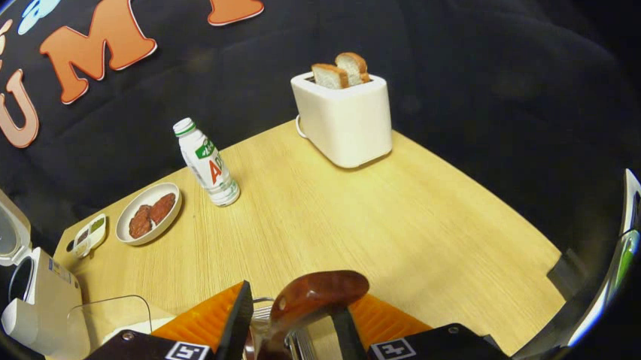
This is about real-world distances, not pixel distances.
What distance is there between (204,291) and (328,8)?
2.799 feet

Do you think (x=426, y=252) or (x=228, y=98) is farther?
(x=228, y=98)

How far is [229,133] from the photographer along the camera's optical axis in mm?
698

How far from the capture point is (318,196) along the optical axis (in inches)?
15.87

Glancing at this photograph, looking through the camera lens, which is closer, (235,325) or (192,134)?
(235,325)

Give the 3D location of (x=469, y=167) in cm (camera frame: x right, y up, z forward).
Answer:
(53.5, 4.7, 74.3)

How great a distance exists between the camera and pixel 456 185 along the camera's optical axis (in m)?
0.34

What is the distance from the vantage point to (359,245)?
30.6 centimetres

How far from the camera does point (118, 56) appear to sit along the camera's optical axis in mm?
395

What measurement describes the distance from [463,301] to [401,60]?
844 millimetres

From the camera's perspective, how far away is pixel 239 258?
1.083ft

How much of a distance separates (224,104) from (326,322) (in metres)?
0.67

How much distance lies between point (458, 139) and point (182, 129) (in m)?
0.81

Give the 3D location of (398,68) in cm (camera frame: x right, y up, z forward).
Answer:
(29.7, 45.3, 75.7)

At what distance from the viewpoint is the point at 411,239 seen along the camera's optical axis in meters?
0.29

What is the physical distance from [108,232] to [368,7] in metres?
1.11

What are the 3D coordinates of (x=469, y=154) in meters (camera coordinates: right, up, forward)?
(0.520, 0.098, 0.718)

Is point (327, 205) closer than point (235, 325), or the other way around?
point (235, 325)

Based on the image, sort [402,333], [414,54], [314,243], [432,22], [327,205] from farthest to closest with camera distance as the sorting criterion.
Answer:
[414,54] → [432,22] → [327,205] → [314,243] → [402,333]

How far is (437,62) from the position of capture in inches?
24.35

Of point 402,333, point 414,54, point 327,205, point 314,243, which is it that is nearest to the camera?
point 402,333

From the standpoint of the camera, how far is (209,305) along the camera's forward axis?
10.3 centimetres

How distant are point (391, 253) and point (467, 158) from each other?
651 millimetres
